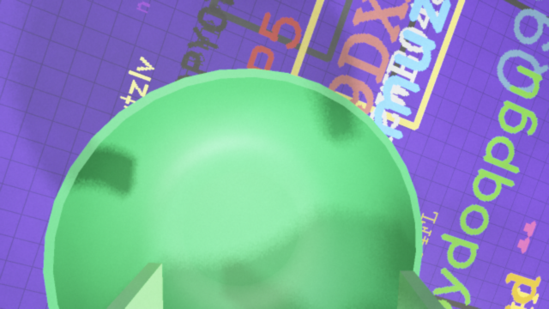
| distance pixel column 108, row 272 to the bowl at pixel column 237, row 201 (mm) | 62 |
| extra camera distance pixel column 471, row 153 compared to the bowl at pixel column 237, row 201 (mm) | 25 |
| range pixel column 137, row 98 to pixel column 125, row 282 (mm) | 81 |
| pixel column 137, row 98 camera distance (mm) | 156 |
